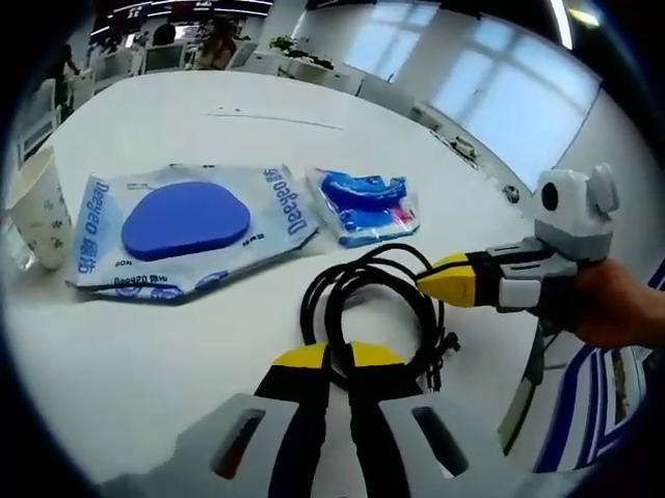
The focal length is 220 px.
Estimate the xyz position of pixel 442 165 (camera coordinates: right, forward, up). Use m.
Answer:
(0.326, 0.609, 0.262)

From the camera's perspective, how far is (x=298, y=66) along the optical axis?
229.3 cm

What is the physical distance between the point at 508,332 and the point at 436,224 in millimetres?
197

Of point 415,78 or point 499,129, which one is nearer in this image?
point 499,129

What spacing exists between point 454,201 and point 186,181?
1.549 ft

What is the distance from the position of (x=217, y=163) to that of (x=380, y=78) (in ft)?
11.493

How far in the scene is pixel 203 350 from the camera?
98mm

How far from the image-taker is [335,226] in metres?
0.193

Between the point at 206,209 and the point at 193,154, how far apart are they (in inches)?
4.47

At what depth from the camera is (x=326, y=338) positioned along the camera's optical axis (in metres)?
0.136

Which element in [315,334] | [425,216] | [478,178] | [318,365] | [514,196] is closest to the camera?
[318,365]

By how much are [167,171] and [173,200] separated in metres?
0.044

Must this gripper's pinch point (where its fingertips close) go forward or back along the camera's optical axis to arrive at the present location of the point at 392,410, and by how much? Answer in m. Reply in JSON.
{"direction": "back", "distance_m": 0.072}

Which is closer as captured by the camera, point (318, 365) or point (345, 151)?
point (318, 365)

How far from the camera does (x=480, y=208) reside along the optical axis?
511 millimetres

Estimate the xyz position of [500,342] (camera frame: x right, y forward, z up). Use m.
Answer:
(0.201, 0.201, -0.119)

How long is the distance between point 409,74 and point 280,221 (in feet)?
10.635

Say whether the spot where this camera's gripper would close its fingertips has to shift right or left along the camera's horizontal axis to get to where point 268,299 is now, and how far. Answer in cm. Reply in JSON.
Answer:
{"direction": "left", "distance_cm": 4.4}

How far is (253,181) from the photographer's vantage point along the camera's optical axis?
189 millimetres

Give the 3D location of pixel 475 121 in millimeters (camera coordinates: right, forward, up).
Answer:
(1505, 1789, 1395)

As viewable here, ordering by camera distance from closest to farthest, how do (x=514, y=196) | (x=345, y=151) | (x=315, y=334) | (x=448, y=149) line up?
(x=315, y=334), (x=345, y=151), (x=448, y=149), (x=514, y=196)

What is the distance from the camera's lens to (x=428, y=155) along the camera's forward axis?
620 mm

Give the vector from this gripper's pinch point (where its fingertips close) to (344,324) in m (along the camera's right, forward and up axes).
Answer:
(0.006, 0.025, -0.004)

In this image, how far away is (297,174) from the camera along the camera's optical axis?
0.244 m

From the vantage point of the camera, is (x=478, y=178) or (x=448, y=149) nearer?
(x=478, y=178)

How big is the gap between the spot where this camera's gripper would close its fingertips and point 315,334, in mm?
18

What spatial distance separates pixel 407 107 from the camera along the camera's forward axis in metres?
1.342
